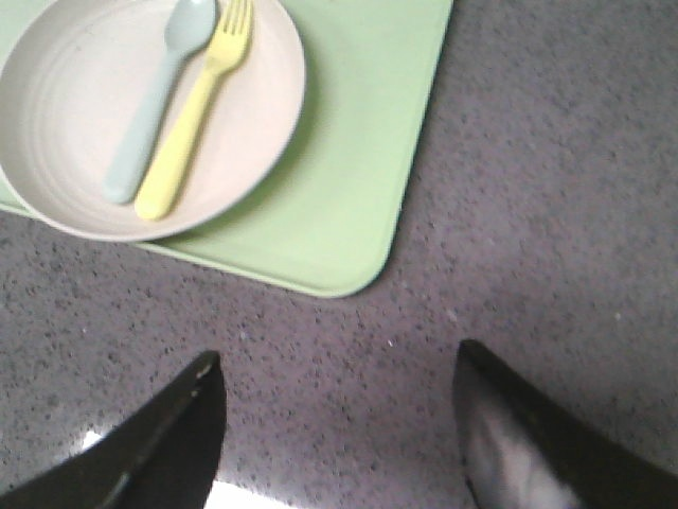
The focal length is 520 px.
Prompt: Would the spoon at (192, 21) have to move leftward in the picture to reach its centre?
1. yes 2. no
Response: 2

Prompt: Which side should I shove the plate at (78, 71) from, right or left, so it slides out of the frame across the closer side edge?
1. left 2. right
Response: 2

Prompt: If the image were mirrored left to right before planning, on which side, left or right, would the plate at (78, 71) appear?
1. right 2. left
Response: 1

